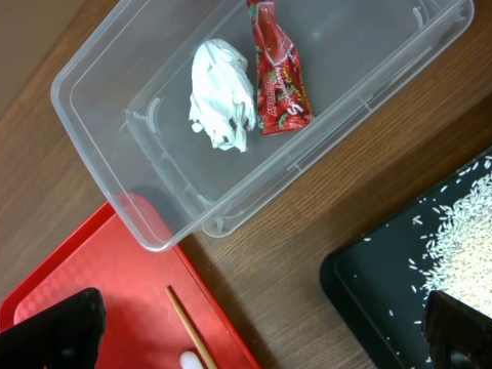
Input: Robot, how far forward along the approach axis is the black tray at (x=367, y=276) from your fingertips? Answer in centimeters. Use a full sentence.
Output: Ignoring sideways offset, the black tray at (x=367, y=276) is ahead of the fingertips along the gripper's pointing direction by 17.2 cm.
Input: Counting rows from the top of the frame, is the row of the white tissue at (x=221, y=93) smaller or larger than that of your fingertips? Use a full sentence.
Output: The row number is smaller for the white tissue at (x=221, y=93).
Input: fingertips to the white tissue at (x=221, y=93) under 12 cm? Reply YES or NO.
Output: NO
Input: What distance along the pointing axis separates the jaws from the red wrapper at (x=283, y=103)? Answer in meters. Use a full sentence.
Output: Ignoring sideways offset, the red wrapper at (x=283, y=103) is ahead of the fingertips along the gripper's pointing direction by 0.234 m.
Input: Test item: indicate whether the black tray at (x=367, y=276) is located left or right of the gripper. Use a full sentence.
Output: In this image, the black tray at (x=367, y=276) sits on the gripper's right.
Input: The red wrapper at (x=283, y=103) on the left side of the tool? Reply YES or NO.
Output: NO
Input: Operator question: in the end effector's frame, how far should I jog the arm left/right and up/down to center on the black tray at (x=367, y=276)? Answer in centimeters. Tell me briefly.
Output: Move 9.5 cm right and 13.4 cm down.
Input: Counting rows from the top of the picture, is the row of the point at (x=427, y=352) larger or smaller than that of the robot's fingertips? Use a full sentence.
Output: The row number is larger for the point at (x=427, y=352).
